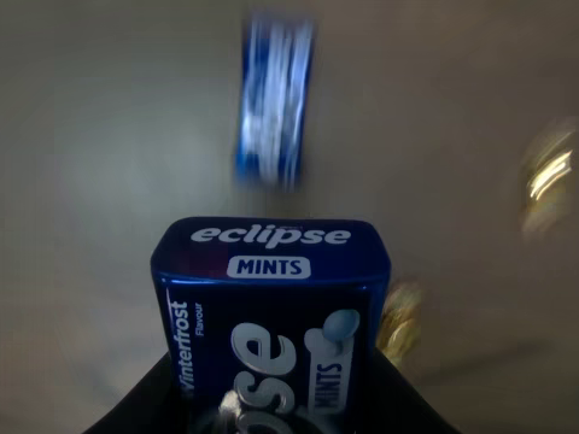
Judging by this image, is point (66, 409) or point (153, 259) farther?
point (66, 409)

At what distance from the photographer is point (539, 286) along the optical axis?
0.262 m

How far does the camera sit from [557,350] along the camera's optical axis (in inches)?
10.46

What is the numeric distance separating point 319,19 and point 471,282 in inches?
7.56

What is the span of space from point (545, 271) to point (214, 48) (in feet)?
0.840

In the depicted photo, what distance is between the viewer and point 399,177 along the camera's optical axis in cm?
25.0

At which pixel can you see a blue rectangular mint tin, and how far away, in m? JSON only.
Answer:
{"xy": [272, 303], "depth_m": 0.061}

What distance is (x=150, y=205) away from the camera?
0.240 m

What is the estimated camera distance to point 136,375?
0.246 metres

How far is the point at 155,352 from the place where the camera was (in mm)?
246

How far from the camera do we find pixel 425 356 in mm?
259

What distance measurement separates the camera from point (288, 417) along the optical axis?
6.9 cm

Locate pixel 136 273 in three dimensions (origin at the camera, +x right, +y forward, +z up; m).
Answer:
(-0.094, 0.242, -0.035)

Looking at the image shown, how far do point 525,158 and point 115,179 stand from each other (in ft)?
0.849

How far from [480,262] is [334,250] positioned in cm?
22.7

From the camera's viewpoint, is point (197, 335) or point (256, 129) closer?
point (197, 335)

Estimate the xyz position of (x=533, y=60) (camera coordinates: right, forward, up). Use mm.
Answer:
(155, 252, 99)

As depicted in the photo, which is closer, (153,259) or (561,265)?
(153,259)
